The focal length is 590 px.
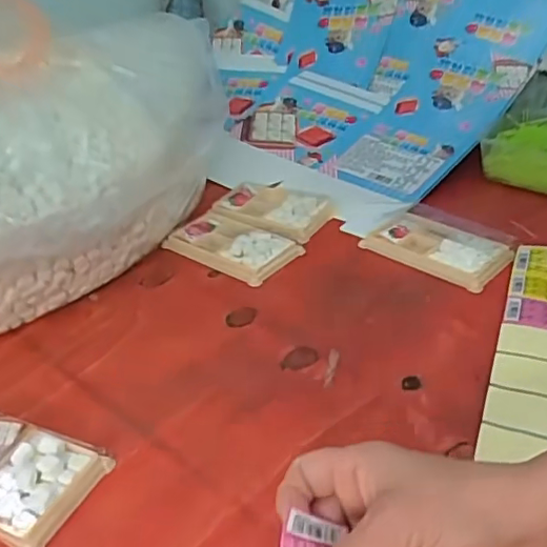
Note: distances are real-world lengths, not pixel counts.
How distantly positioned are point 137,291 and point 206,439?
20.5 centimetres

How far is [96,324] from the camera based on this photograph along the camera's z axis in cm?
53.4

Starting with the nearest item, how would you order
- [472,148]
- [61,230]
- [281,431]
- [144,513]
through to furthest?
[144,513] → [281,431] → [61,230] → [472,148]

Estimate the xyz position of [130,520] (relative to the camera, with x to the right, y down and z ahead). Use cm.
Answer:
(-9.0, 15.6, 37.3)

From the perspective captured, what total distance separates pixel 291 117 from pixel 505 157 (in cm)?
28.6

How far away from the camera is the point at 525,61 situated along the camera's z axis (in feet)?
2.540

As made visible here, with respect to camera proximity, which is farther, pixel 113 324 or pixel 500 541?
pixel 113 324

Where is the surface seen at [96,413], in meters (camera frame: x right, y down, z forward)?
(-0.133, 0.105, 0.444)

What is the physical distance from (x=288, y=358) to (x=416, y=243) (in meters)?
0.204

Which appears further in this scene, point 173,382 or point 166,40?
point 166,40

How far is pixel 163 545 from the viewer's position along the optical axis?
0.357 metres

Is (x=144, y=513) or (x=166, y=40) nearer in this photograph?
(x=144, y=513)

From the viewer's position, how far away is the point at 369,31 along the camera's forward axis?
33.90 inches

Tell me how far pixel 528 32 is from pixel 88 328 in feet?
2.194

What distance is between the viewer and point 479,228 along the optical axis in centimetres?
61.9

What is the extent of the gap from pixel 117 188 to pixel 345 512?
342 mm

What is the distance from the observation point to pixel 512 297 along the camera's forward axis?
521mm

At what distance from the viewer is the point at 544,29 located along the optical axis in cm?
77.2

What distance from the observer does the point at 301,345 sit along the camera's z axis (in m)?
0.492

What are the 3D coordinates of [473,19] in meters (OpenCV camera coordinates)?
(0.269, -0.341, 0.799)

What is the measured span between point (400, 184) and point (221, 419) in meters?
0.388

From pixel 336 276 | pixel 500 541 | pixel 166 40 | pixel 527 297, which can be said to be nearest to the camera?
pixel 500 541

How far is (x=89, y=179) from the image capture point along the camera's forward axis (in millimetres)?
516
